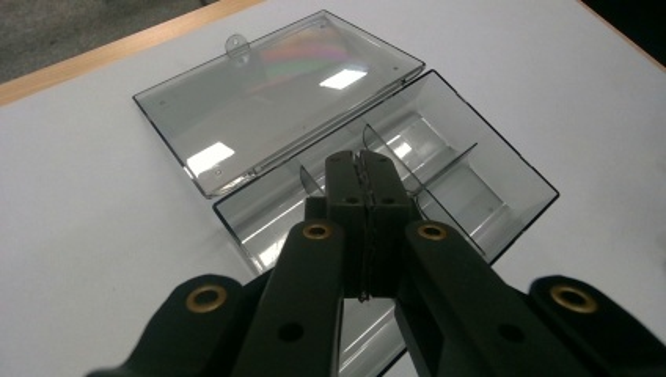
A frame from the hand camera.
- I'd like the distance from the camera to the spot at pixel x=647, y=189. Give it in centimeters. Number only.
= 29.4
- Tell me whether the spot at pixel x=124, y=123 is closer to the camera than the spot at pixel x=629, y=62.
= Yes
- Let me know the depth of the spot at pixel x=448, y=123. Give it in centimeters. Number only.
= 26.5
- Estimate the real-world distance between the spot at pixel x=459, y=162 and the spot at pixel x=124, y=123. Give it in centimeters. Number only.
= 25.5
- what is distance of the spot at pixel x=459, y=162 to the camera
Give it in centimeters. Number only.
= 27.0
